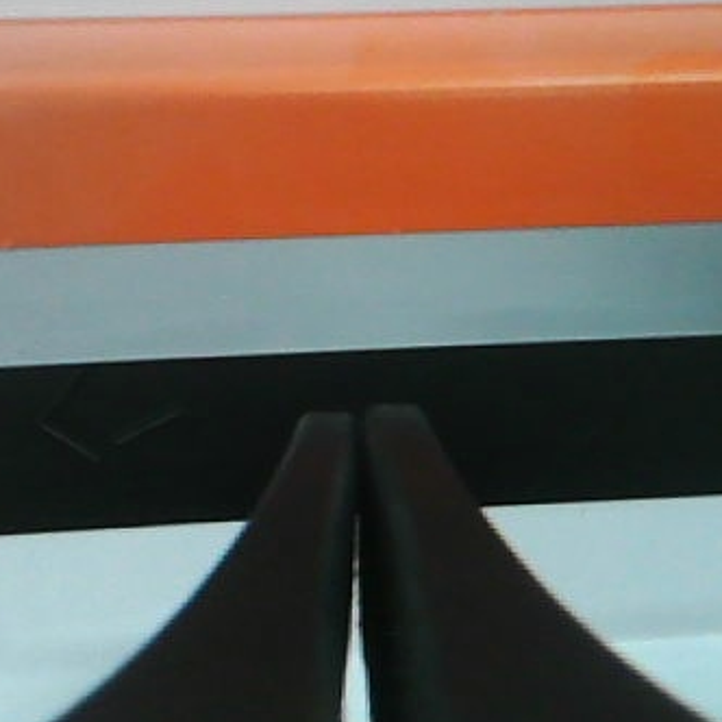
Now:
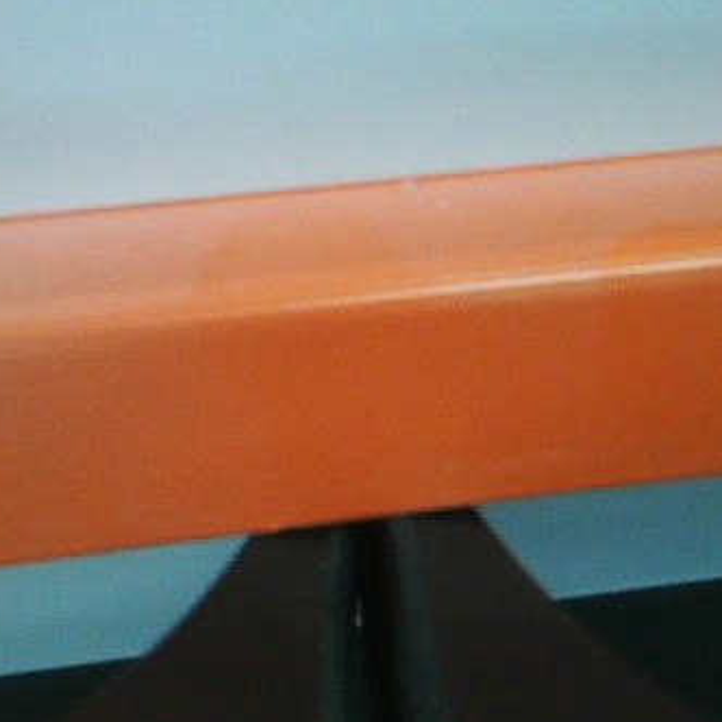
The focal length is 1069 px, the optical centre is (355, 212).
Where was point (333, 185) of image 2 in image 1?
[444, 5]
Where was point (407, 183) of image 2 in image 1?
[500, 7]
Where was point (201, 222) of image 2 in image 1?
[352, 23]
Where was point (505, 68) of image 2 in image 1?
out of view
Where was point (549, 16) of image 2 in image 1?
out of view
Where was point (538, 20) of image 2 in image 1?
out of view
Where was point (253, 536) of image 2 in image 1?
on the gripper
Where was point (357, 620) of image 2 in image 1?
on the gripper
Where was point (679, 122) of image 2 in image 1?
out of view
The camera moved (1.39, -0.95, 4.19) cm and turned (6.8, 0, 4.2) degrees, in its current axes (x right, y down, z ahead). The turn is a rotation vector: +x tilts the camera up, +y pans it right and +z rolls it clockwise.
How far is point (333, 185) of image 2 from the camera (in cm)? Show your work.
In image 1: (444, 5)
Lens distortion: small
Without the rotation = (444, 5) rotated by (-6.8, 0, -4.2) degrees = (432, 128)
Disparity in x = 432 − 333 = 99 px
Pixels from centre = 432 − 355 = 77 px
Depth = (focal length × move right − pixels from centre × move ahead) ÷ disparity = (1069 × 1.39 − 77 × 4.19) ÷ 99 = (1485.91 − 322.63) ÷ 99 = 1163.28 ÷ 99 = 11.8 cm
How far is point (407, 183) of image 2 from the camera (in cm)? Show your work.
In image 1: (500, 7)
Lens distortion: small
Without the rotation = (500, 7) rotated by (-6.8, 0, -4.2) degrees = (487, 126)
Disparity in x = 487 − 407 = 80 px
Pixels from centre = 487 − 355 = 132 px
Depth = (focal length × move right − pixels from centre × move ahead) ÷ disparity = (1069 × 1.39 − 132 × 4.19) ÷ 80 = (1485.91 − 553.08) ÷ 80 = 932.83 ÷ 80 = 11.7 cm
